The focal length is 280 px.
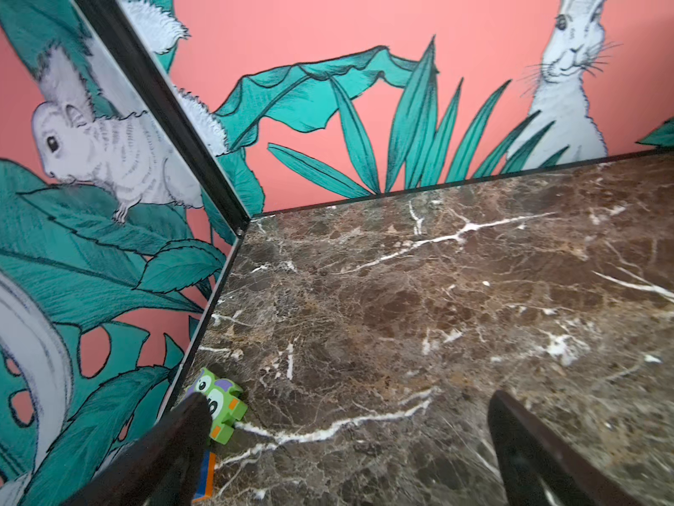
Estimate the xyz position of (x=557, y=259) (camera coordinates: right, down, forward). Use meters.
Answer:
(0.247, 0.006, 0.308)

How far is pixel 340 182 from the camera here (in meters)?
0.494

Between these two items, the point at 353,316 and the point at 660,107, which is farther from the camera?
the point at 660,107

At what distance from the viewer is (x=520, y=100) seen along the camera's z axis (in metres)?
0.374

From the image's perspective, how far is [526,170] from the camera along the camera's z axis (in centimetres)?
43.2

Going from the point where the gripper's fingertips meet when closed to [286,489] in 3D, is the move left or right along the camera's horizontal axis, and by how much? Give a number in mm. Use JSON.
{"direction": "left", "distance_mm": 45}

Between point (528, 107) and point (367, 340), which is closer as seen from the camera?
point (367, 340)

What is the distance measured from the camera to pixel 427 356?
0.932ft

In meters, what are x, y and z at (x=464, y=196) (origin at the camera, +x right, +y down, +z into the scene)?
(0.188, -0.078, 0.409)

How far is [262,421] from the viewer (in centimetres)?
29.2

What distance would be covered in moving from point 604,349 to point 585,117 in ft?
1.023

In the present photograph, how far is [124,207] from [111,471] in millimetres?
376

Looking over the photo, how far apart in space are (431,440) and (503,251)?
0.698ft

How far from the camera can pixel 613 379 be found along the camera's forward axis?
229 mm

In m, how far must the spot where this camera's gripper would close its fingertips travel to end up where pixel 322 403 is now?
0.211

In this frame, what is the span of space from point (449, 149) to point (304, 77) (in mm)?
236

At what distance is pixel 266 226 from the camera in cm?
49.7

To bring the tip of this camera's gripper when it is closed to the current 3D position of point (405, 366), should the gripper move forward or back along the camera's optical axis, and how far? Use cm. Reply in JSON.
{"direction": "forward", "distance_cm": 18.9}

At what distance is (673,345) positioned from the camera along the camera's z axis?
23.1 centimetres

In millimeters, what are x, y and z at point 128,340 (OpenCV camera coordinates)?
(-248, 97, 351)

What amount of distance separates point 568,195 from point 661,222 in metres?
0.091

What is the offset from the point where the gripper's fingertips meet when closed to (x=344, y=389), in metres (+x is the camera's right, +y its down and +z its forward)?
(0.005, 0.079, 0.192)

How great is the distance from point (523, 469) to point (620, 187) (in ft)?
1.393

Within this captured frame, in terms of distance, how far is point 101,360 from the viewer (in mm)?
321

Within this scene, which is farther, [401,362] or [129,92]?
[129,92]

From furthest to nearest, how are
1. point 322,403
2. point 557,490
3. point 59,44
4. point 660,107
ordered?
point 660,107
point 59,44
point 322,403
point 557,490

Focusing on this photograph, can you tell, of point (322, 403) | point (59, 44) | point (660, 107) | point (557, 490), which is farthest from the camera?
point (660, 107)
